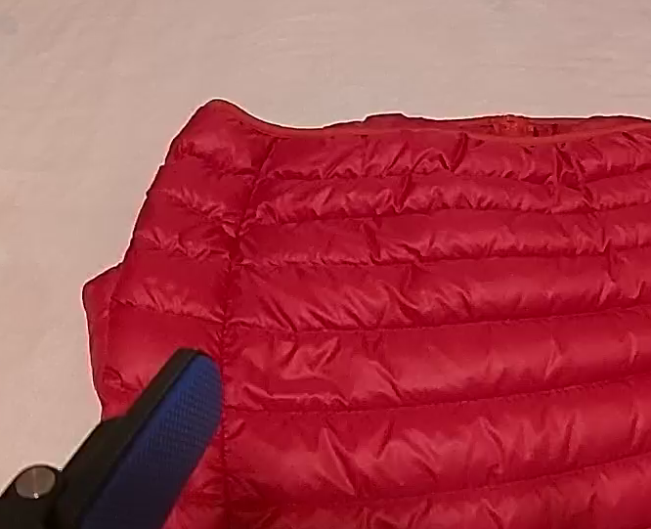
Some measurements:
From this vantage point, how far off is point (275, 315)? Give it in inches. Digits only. 9.3
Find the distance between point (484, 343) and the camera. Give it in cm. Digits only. 22.3
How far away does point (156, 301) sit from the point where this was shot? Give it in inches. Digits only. 9.2
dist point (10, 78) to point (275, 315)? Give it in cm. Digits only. 37.2
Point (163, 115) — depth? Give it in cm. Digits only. 42.4
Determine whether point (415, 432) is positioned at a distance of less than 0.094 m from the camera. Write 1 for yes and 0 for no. 0
